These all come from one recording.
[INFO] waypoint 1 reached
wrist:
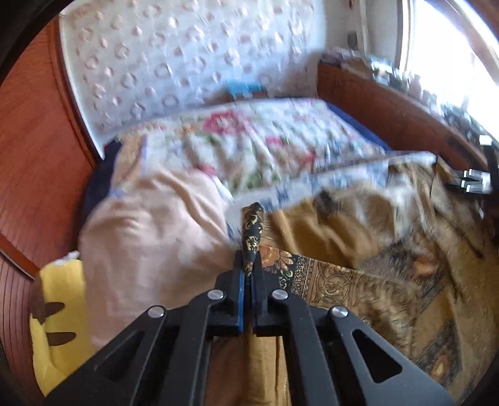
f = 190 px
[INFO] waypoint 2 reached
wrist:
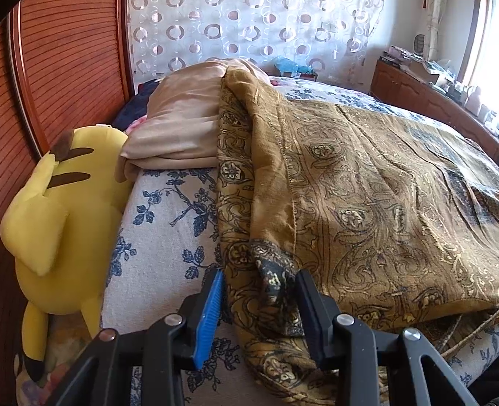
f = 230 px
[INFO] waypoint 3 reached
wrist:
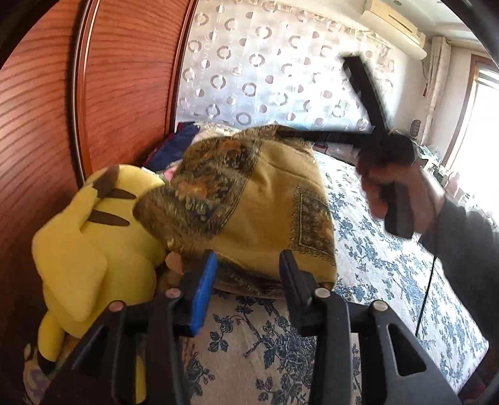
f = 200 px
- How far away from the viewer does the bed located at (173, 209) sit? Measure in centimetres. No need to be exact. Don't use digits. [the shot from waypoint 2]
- Sixteen centimetres
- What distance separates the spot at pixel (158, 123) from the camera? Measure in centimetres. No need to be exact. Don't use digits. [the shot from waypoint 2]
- Nineteen centimetres
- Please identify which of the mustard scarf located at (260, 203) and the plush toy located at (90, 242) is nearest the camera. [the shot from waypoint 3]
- The mustard scarf
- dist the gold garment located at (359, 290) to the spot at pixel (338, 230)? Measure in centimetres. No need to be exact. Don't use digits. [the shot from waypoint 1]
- Six centimetres
